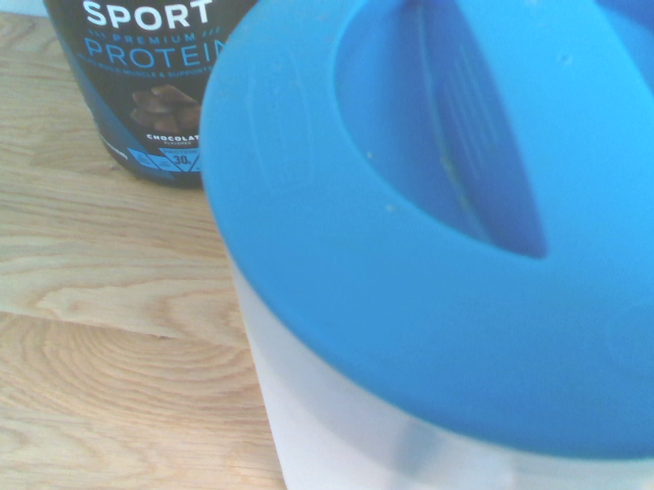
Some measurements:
Need depth of point 18,208 from the camera. (Unit: m) Round it.
0.38 m

Point to the black protein tub, then give the depth in m.
154,83, 0.30 m

